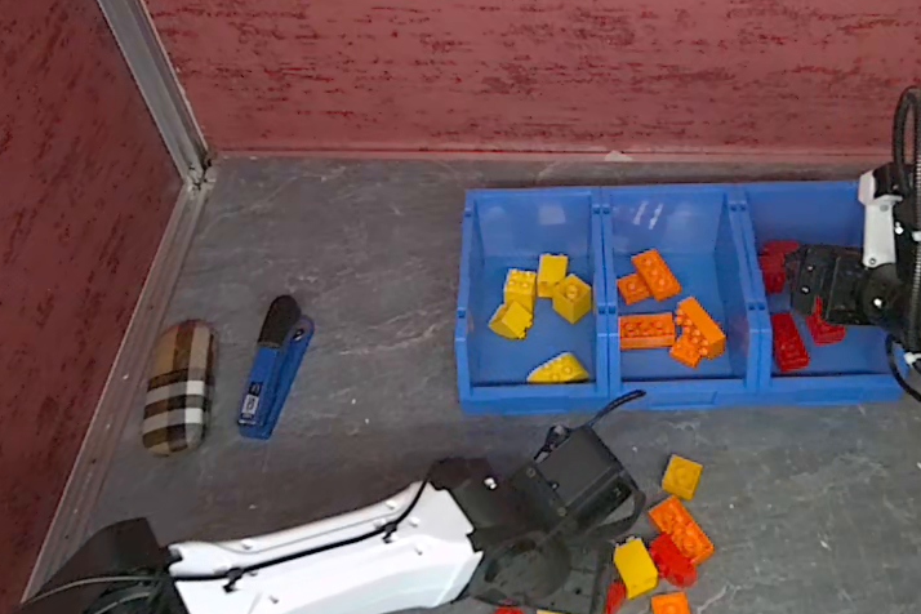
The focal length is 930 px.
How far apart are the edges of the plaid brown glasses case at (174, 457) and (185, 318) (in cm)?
16.1
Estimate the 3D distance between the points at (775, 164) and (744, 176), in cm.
4.4
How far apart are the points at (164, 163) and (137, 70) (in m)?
0.142
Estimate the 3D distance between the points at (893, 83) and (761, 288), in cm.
37.2
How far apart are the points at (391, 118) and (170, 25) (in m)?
0.281
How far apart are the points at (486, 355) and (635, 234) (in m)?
0.244
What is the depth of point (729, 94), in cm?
118.5
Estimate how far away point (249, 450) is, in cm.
97.2
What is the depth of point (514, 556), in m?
0.597
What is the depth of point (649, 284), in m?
1.088
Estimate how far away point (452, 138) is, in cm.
126.0
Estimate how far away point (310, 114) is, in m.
1.226
